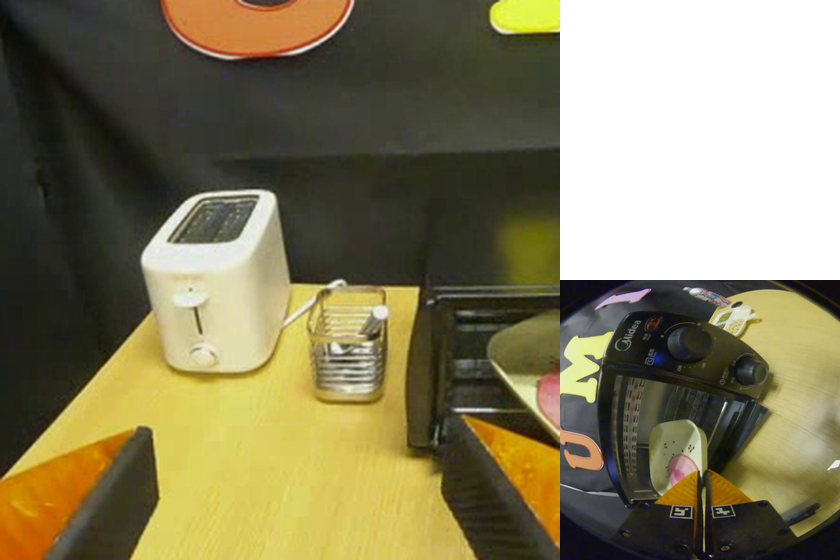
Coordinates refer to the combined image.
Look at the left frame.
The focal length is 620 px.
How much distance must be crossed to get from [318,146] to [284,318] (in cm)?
26.1

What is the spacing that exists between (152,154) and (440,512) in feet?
2.099

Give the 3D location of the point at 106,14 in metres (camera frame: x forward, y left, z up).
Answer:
(0.726, 0.243, 0.402)

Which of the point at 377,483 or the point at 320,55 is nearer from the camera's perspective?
the point at 377,483

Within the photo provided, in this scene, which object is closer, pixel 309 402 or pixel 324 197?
pixel 309 402

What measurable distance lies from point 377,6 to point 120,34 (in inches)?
13.86

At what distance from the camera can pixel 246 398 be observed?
0.604 metres

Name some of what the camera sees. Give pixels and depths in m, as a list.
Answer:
- white toaster [216, 284]: 0.580 m
- small metal rack [346, 343]: 0.580 m

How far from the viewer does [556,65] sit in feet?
2.150

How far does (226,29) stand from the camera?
73.1cm

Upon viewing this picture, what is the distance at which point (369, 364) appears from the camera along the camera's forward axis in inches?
22.71

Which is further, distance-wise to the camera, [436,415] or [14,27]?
[14,27]

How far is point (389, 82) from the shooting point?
719mm

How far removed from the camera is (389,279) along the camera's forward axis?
2.784ft

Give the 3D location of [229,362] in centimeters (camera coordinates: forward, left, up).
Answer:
(62.9, 5.2, -9.9)

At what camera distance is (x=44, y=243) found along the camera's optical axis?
2.870ft

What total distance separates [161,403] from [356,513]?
0.805 feet

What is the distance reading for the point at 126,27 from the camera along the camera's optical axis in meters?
0.736
